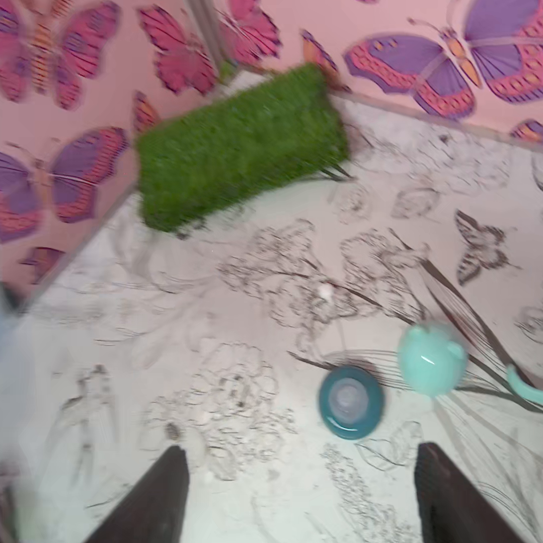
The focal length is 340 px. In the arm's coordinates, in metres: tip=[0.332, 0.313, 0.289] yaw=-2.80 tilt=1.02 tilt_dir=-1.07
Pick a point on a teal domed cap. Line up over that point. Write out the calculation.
Teal domed cap: pixel (434, 358)
Where the gripper would land: (371, 481)
Error right in the image ~ 0.070 m
Error up in the image ~ 0.092 m
Image right, in the arm's axes = (cos(yaw), sin(yaw)) = (cos(-2.80), sin(-2.80)) = (-0.942, -0.335)
Image up, in the arm's axes = (-sin(yaw), cos(yaw)) = (0.335, -0.942)
Move = error right * image right + error up * image up = 0.070 * (-0.942, -0.335) + 0.092 * (0.335, -0.942) = (-0.035, -0.110) m
Goal = tip + move = (0.332, 0.313) + (-0.035, -0.110) = (0.297, 0.203) m
Length of the move = sqrt((-0.035)**2 + (-0.110)**2) = 0.115 m
Lined up before the move (within 0.02 m)? 0.115 >= 0.02, so no
